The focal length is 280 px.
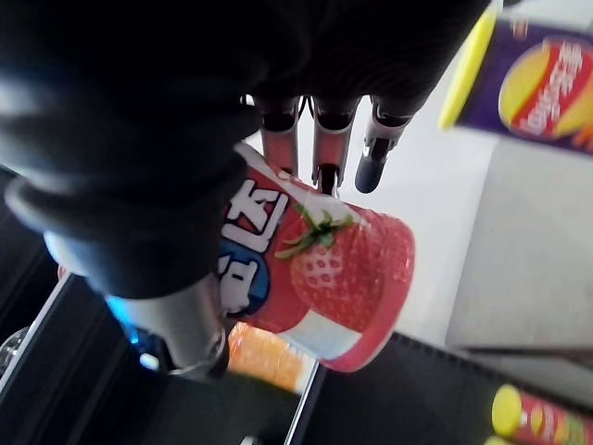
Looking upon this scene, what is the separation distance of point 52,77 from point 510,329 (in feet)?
1.94

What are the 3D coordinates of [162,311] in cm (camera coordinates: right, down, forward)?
(-3.0, 1.9, 6.7)

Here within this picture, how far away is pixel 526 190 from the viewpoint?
0.48 metres

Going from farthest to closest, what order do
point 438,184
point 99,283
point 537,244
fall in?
point 438,184
point 537,244
point 99,283

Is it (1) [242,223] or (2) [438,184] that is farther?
(2) [438,184]

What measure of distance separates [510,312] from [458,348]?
0.374 ft

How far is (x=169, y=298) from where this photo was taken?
6.5cm

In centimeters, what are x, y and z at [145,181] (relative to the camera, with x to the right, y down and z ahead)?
(-2.6, -0.9, 5.0)

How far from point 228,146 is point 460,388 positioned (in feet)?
1.98

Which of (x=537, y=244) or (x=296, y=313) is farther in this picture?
(x=537, y=244)

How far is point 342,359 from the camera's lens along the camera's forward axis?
0.316ft

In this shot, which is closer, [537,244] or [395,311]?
[395,311]

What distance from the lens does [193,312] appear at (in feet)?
0.23

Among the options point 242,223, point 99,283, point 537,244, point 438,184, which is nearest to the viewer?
point 99,283

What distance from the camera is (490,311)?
0.48 meters

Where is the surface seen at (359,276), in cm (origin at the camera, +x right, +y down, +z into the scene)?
(2.3, 1.4, 9.2)

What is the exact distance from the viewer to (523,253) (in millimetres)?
451

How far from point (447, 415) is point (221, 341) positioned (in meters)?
0.55

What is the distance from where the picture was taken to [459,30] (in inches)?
2.48

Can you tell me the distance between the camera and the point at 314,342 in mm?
95

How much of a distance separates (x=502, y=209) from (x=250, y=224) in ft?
1.93

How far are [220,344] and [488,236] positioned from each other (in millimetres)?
592

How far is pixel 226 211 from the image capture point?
8.3cm
